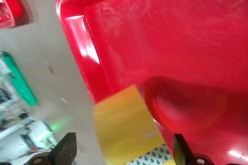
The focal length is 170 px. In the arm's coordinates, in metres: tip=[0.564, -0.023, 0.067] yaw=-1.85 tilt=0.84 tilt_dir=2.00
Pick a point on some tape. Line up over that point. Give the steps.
Tape: pixel (124, 136)
Spot straight below the gripper: (126, 137)
Gap right in the picture ≈ 0.002 m
Gap up in the picture ≈ 0.010 m
Picture right, in the arm's axes = (cos(yaw), sin(yaw)) = (cos(-1.85), sin(-1.85)) = (-0.276, -0.961)
Picture up, in the arm's axes = (-sin(yaw), cos(yaw)) = (0.961, -0.276)
Move = gap right * picture right + gap up * picture up = 0.002 * (-0.276, -0.961) + 0.010 * (0.961, -0.276) = (0.009, -0.005) m
Goal = tip + move = (0.564, -0.023) + (0.009, -0.005) = (0.573, -0.028) m
Length of the move = sqrt(0.009^2 + (-0.005)^2) = 0.010 m
Lined up to begin with (within 0.02 m)? 0.010 < 0.02, so yes
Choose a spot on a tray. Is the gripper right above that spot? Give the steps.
Tray: pixel (192, 38)
Spot straight below the gripper: (126, 137)
Gap right in the picture ≈ 0.021 m
Gap up in the picture ≈ 0.086 m
Picture right, in the arm's axes = (cos(yaw), sin(yaw)) = (cos(-1.85), sin(-1.85)) = (-0.276, -0.961)
Picture up, in the arm's axes = (-sin(yaw), cos(yaw)) = (0.961, -0.276)
Move = gap right * picture right + gap up * picture up = 0.021 * (-0.276, -0.961) + 0.086 * (0.961, -0.276) = (0.077, -0.044) m
Goal = tip + move = (0.564, -0.023) + (0.077, -0.044) = (0.641, -0.067) m
Length of the move = sqrt(0.077^2 + (-0.044)^2) = 0.089 m
Lined up (within 0.02 m)? 0.089 >= 0.02, so no
